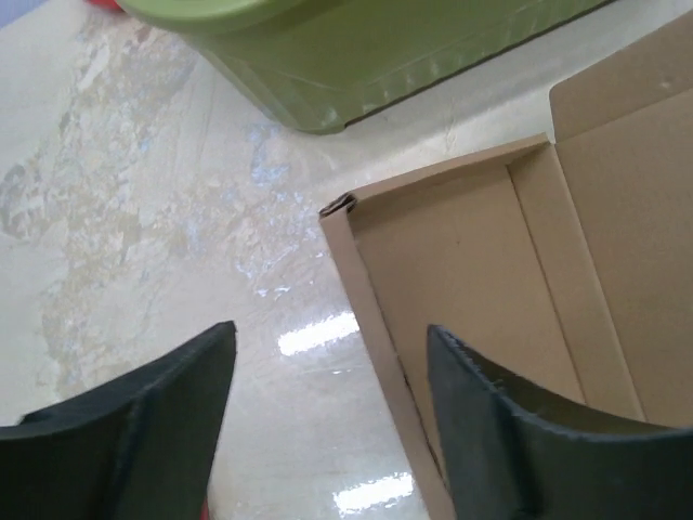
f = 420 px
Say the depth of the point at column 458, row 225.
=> 221 mm
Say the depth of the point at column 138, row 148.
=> 375 mm
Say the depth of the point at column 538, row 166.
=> 230 mm
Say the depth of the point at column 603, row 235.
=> 208 mm
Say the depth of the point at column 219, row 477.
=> 312 mm
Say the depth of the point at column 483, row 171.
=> 230 mm
